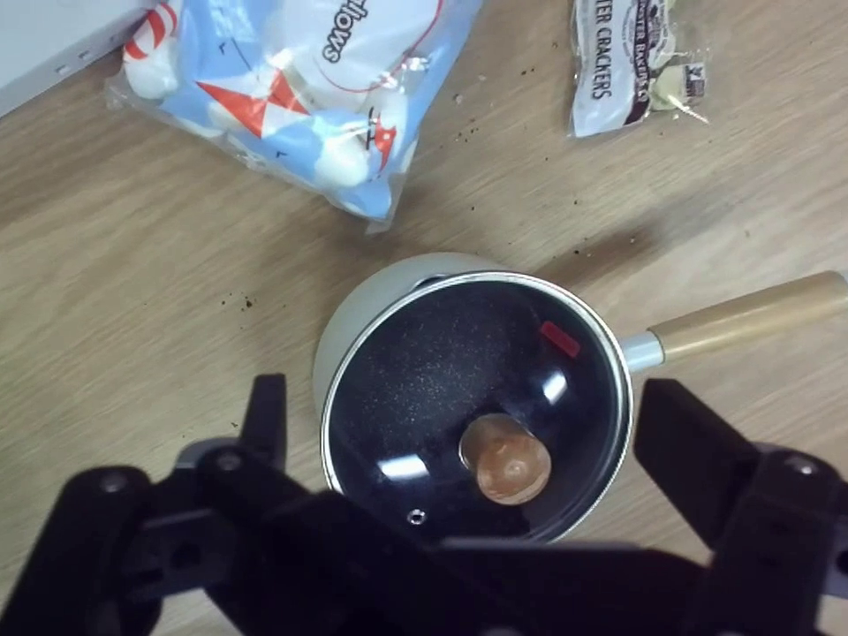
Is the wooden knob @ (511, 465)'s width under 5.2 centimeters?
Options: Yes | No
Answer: Yes
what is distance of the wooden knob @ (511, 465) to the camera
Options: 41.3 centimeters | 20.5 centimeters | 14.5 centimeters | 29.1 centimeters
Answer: 29.1 centimeters
